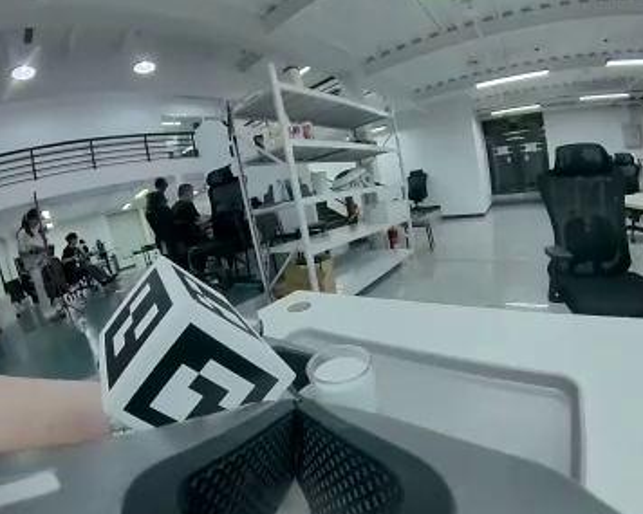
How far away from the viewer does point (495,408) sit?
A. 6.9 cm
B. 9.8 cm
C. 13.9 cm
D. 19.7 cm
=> D. 19.7 cm
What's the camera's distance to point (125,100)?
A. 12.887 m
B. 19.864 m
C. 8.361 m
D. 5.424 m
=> D. 5.424 m
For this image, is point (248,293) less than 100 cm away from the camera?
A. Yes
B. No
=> B. No
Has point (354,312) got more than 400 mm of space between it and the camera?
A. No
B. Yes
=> B. Yes
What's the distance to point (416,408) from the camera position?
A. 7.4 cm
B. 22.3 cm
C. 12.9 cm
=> B. 22.3 cm
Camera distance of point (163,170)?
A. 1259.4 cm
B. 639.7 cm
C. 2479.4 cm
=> B. 639.7 cm
